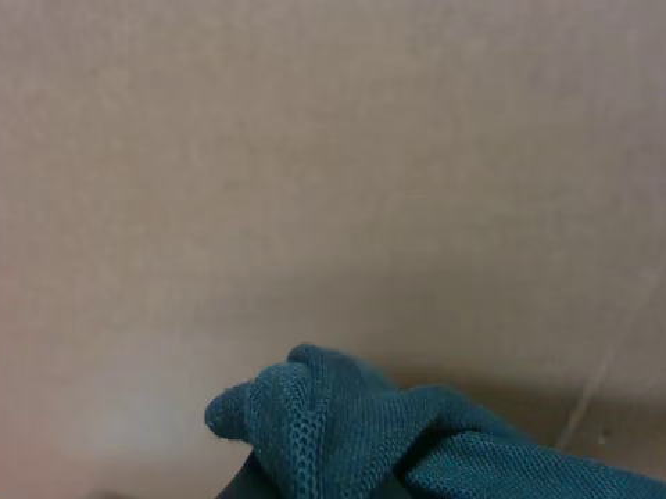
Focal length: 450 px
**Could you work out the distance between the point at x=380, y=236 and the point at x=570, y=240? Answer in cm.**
Approximately 11.5 centimetres.

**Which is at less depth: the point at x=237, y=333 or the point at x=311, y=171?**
The point at x=311, y=171.

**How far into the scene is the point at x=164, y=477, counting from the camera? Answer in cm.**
Approximately 49.5 centimetres.

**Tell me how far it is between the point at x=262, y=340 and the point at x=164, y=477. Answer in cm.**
Approximately 27.7 centimetres.

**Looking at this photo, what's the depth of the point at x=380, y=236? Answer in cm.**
Approximately 27.7 centimetres.

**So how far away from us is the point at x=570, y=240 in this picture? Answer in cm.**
Approximately 27.6 centimetres.

